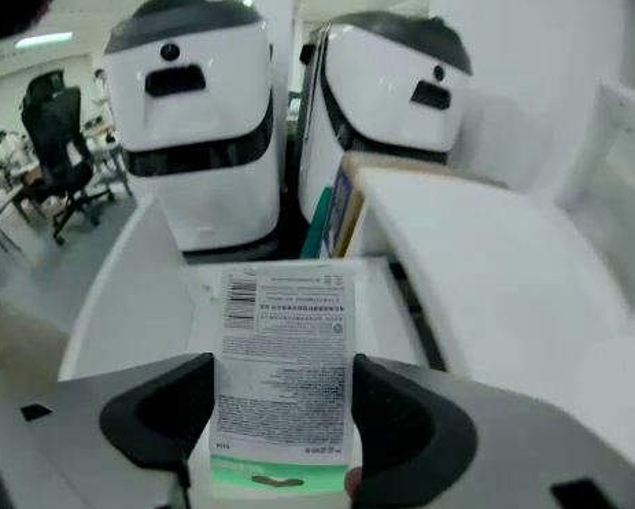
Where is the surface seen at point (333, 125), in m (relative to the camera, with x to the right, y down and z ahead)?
(0.075, -0.483, 0.713)

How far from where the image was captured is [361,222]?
307 mm

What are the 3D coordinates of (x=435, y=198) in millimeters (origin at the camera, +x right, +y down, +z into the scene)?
(150, -69, 248)

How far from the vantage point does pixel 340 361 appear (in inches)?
4.03

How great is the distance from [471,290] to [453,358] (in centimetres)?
6.4

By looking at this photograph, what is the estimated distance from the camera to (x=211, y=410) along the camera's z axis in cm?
8.9

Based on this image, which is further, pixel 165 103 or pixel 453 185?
pixel 165 103

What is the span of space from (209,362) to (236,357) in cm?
1.5

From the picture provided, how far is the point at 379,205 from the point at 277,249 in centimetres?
82.4

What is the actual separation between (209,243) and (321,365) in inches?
35.64

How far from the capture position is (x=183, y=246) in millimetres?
815

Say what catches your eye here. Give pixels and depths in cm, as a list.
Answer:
- small flat white packet [284, 367]: 9.8 cm

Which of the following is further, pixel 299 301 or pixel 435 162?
pixel 435 162

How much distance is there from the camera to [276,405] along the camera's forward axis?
0.309ft

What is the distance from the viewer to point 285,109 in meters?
0.905

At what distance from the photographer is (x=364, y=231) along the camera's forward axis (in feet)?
1.035

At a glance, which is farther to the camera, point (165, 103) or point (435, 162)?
point (435, 162)

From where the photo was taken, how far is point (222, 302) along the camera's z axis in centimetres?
10.2
